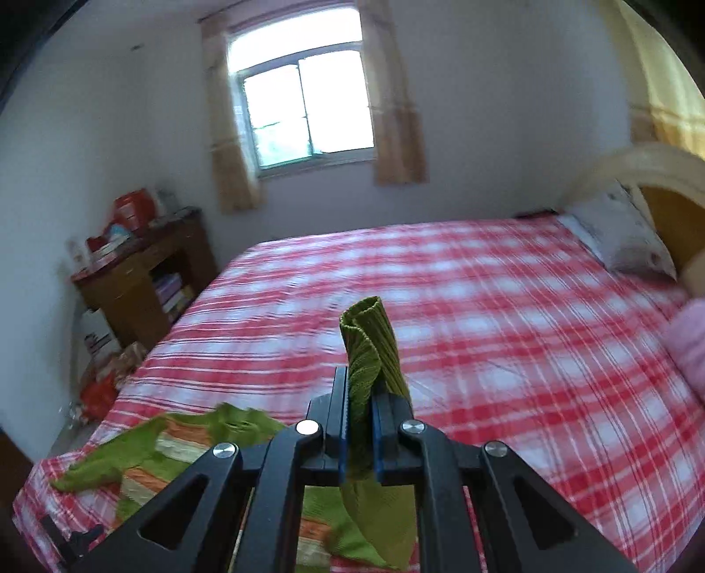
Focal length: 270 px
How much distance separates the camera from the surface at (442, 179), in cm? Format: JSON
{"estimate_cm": 172.6}
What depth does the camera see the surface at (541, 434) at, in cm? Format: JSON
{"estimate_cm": 31.1}
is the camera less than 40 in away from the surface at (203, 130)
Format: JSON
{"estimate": false}
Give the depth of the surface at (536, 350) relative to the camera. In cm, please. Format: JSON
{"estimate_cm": 45.8}
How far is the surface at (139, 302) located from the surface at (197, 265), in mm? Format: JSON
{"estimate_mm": 703}
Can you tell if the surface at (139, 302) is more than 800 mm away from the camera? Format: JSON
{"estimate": true}
